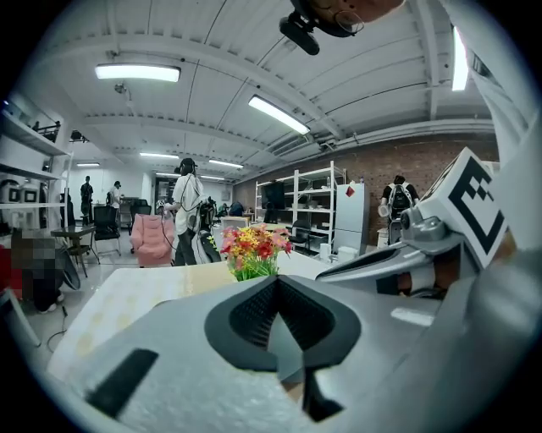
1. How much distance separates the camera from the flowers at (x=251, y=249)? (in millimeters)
approx. 239 millimeters
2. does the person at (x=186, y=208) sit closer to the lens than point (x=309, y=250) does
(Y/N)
Y
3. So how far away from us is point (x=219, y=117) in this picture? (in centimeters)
approx. 221.6 centimeters
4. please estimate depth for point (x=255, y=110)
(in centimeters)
approx. 205.9 centimeters
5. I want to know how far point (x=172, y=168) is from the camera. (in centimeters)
approx. 421.6 centimeters
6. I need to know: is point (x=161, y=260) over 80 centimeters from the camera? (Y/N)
Y
